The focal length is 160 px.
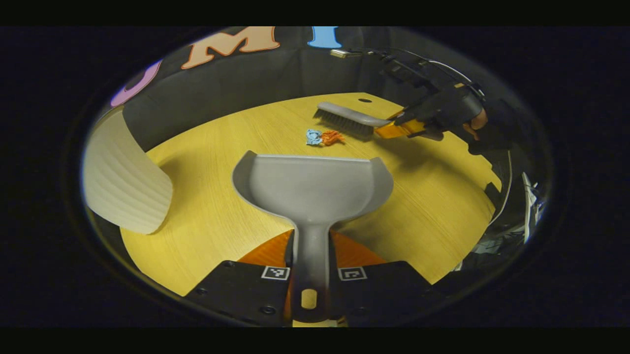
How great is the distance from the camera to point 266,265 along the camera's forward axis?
0.08m

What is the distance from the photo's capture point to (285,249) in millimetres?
101

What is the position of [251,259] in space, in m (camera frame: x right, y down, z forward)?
(-0.042, 0.062, 0.085)

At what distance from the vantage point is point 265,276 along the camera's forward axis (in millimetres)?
64

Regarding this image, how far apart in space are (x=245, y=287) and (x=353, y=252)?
77 mm

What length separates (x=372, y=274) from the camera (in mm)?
65

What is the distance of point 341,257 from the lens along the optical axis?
0.09 m

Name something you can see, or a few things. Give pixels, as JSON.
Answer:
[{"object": "dustpan", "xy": [312, 184]}]

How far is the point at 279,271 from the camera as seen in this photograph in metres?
0.07

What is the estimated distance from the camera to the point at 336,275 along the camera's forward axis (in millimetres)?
68

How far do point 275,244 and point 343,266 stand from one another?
0.182 ft

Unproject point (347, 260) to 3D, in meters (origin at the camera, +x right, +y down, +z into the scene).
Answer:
(0.022, 0.062, 0.089)

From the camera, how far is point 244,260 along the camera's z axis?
8.3cm
